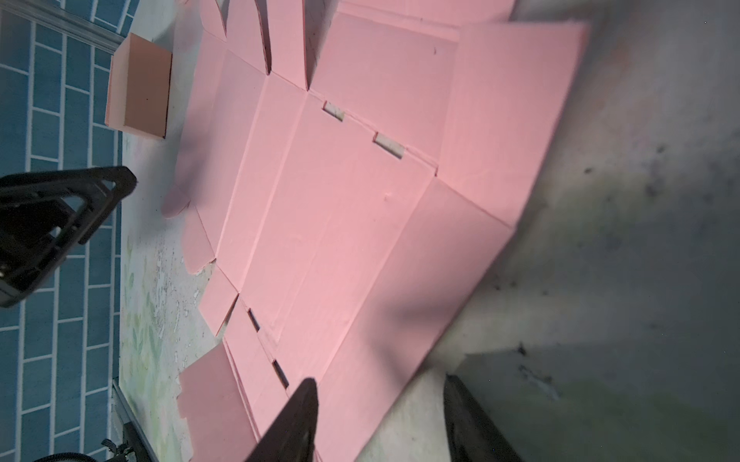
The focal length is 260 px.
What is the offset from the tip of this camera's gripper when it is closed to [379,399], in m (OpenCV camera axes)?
(0.002, 0.015, 0.021)

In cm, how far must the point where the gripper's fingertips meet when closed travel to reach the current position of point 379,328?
2.9

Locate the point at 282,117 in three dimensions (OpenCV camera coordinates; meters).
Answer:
(-0.062, -0.077, 0.173)

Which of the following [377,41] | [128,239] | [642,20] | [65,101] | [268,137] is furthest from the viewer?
[65,101]

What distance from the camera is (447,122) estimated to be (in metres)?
0.09

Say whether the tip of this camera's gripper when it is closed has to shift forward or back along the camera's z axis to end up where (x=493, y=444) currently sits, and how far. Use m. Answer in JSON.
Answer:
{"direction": "back", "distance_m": 0.029}

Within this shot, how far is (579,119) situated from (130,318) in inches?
27.21

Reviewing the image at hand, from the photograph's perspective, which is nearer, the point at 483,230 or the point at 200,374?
the point at 483,230

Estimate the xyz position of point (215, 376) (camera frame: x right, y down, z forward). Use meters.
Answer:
(-0.123, 0.097, 0.200)

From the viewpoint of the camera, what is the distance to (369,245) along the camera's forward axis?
0.409 ft

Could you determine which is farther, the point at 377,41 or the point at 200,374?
the point at 200,374

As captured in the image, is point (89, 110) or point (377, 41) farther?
point (89, 110)

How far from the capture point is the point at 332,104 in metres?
0.14

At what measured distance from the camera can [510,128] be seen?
73mm

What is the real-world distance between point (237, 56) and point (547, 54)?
241 mm

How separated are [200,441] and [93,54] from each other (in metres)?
0.86

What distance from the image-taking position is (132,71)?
0.32 metres

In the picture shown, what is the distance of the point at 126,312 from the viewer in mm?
523

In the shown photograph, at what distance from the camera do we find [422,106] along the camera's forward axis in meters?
0.11

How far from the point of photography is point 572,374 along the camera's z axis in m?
0.08

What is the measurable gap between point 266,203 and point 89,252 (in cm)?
69.1

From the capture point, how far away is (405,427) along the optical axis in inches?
4.42

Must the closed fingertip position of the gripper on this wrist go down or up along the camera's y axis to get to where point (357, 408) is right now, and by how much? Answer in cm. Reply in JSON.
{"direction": "down", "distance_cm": 2.4}

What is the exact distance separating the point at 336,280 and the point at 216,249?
0.15 meters

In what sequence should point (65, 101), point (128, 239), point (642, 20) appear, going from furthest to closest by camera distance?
point (65, 101)
point (128, 239)
point (642, 20)

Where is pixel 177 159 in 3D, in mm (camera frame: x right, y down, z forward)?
(-247, -96, 325)

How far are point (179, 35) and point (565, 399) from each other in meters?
0.48
